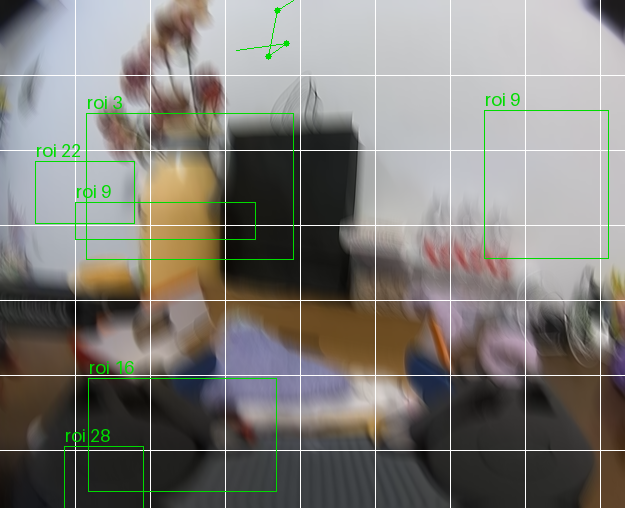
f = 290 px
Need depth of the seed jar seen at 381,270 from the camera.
46.1 cm
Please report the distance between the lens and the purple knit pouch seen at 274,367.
21.6 cm
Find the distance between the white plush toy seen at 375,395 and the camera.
18.9 cm
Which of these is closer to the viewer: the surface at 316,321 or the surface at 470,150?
the surface at 316,321
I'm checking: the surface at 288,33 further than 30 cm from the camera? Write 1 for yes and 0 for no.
1
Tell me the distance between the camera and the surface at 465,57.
41.1 cm
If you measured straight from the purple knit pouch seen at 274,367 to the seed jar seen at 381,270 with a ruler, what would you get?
29.5 cm
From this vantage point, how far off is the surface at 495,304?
49.6 cm
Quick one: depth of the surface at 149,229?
40.8 cm
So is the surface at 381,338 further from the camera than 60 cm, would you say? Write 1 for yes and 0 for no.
0
